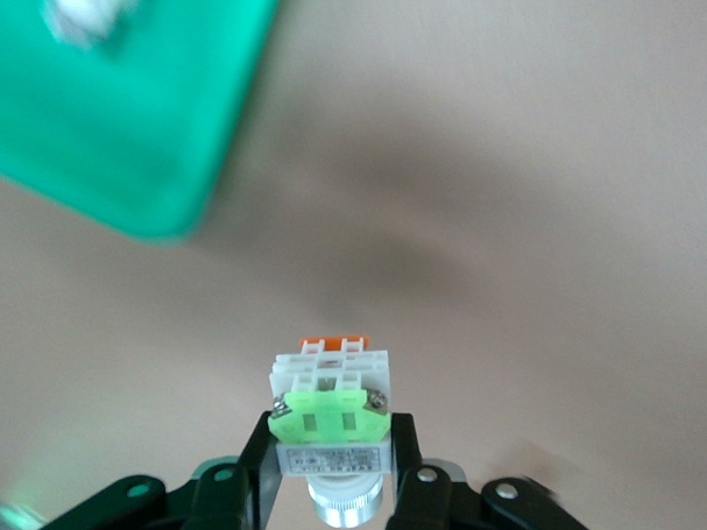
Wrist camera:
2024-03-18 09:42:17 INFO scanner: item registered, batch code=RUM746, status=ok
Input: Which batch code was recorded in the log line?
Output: RUM746
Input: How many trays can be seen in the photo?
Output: One
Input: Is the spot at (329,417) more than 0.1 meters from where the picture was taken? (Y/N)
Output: Y
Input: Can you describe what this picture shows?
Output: A black gripper holds a small white and green component with an orange part over a plain pale surface, with part of a green tray in the top left corner.
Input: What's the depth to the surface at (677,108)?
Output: 0.238 meters
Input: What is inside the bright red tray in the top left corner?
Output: The tray in the top left is green, not red, and a blurry whitish object is in it.
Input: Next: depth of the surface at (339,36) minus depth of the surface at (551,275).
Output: -0.047 meters
